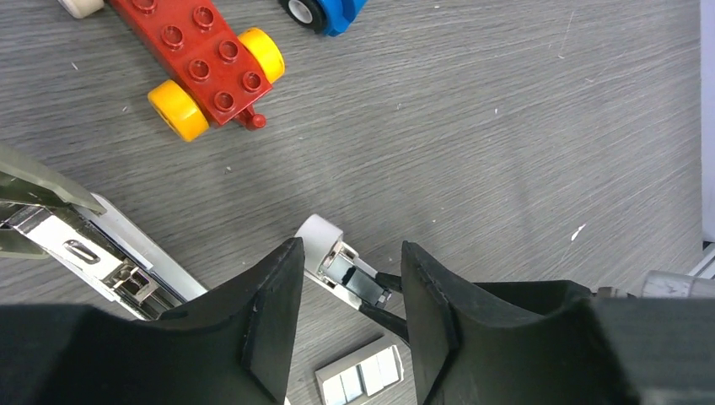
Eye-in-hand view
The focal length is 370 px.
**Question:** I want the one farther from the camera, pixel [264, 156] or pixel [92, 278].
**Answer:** pixel [264, 156]

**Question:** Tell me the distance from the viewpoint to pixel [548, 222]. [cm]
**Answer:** 33.5

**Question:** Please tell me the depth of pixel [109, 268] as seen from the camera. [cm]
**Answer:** 14.6

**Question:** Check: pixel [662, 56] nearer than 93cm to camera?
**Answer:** Yes

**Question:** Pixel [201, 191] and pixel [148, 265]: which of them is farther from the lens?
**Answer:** pixel [201, 191]

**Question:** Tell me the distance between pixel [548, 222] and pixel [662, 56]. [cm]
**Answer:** 25.8

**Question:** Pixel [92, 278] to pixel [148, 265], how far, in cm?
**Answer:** 2.0

